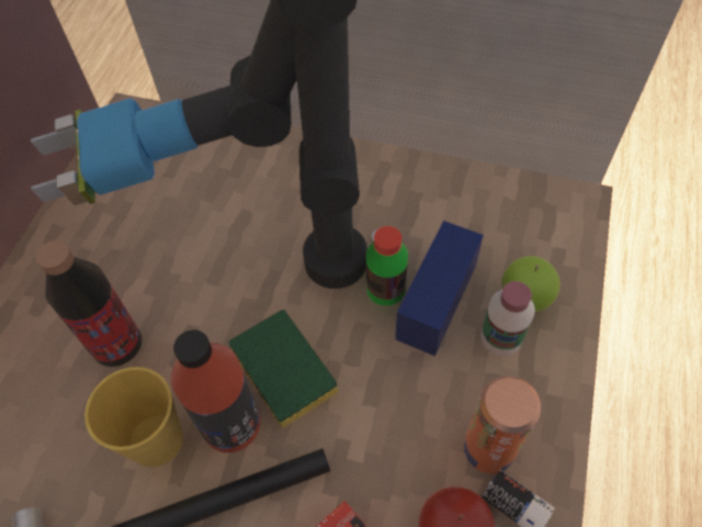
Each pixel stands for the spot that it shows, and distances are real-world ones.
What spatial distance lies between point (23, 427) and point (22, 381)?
56mm

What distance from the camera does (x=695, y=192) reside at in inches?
73.60

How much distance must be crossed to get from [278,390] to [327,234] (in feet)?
0.579

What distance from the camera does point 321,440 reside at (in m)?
0.717

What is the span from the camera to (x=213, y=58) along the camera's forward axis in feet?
3.454

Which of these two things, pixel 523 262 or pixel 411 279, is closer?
pixel 523 262

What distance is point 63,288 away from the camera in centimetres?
64.4

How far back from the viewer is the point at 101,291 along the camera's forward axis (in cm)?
67.0

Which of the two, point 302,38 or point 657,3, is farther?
point 657,3

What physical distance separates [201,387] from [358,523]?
0.665 feet

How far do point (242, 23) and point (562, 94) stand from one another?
1.517 feet

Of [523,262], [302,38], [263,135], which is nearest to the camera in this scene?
[302,38]

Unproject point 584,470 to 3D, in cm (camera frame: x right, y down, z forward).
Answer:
(23.8, 21.1, 69.3)

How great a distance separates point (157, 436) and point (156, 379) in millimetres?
59

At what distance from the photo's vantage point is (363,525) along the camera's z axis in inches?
25.28

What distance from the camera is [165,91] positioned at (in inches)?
45.20

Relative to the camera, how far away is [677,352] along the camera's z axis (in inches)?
63.51

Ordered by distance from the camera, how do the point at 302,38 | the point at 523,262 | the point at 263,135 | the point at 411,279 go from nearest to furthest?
the point at 302,38 < the point at 263,135 < the point at 523,262 < the point at 411,279

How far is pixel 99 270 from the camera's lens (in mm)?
677

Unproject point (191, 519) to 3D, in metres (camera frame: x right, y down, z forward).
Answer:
(-0.155, 0.249, 0.658)

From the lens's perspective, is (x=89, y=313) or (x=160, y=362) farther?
(x=160, y=362)

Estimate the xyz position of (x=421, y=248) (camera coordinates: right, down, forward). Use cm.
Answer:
(8.8, -1.8, 84.5)

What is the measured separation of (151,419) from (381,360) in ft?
0.845
